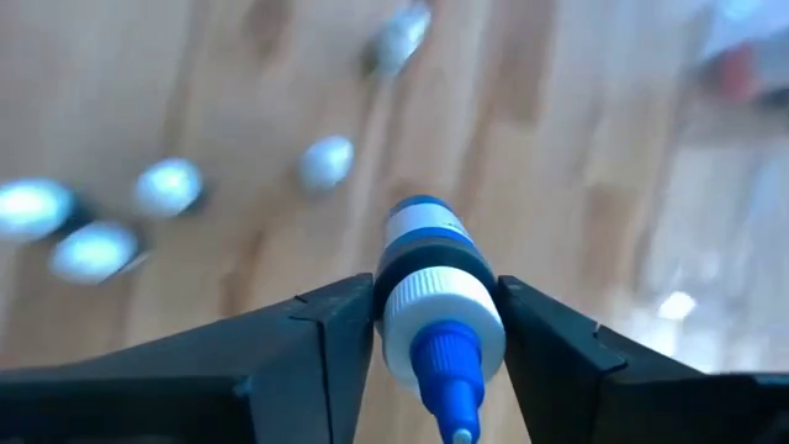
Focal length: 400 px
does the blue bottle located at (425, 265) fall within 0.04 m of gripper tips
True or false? True
